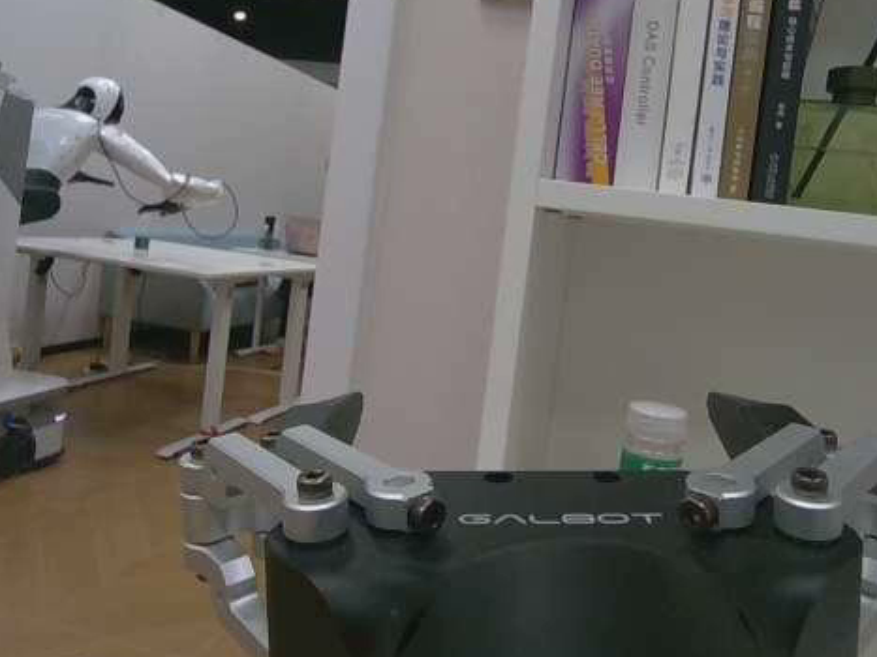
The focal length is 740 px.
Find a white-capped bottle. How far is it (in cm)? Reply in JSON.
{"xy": [656, 428], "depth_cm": 48.1}
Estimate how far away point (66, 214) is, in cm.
389.2
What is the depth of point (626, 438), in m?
0.491
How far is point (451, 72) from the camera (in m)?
0.747
